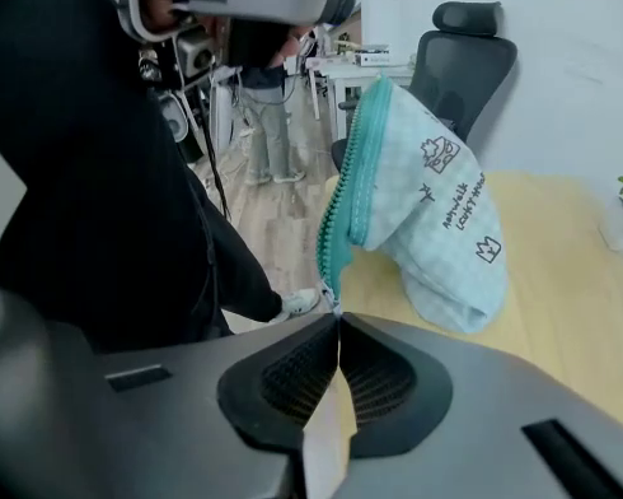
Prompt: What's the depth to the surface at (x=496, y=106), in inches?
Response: Approximately 16.7 in.

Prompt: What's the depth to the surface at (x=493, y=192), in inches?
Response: Approximately 7.6 in.

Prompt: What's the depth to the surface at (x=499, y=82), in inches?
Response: Approximately 12.5 in.

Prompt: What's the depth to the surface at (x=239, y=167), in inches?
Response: Approximately 64.4 in.

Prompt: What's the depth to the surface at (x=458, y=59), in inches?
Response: Approximately 15.9 in.

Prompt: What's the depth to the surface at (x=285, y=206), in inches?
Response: Approximately 50.0 in.

